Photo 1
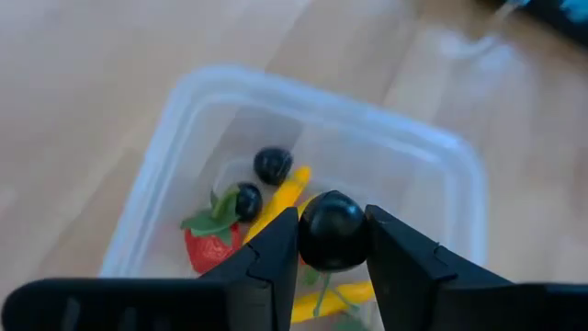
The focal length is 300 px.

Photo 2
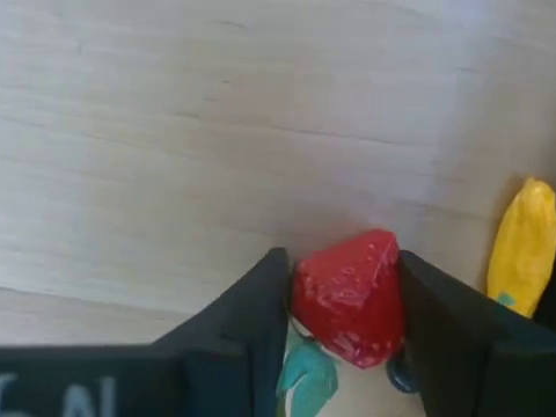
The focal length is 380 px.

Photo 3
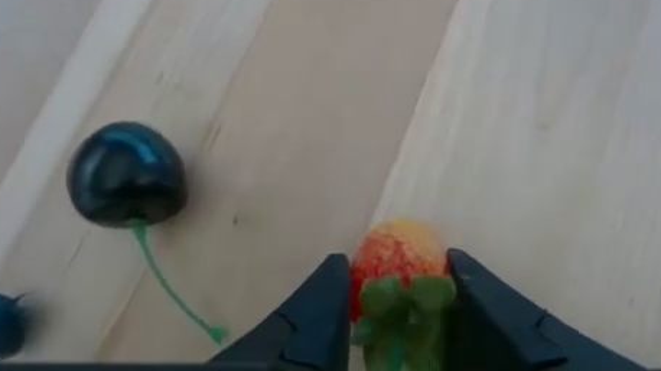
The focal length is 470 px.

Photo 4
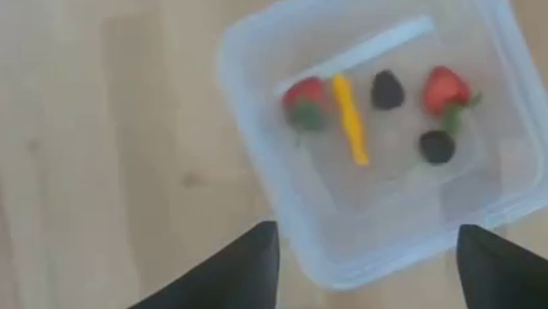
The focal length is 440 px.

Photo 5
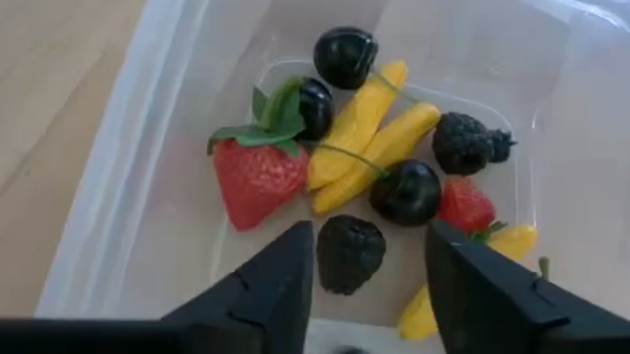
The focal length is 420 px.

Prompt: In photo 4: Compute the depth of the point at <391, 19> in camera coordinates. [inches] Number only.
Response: 12.4

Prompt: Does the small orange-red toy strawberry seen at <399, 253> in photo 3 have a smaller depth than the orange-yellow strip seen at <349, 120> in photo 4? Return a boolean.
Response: True

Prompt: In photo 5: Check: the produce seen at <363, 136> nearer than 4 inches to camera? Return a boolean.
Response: False

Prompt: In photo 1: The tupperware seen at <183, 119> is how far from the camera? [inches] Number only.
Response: 7.6

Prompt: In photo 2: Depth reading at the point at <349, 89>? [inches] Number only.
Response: 3.9

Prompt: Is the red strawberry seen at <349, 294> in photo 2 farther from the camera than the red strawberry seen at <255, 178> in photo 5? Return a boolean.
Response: False

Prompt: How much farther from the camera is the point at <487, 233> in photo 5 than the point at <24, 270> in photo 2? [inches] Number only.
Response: 1.4

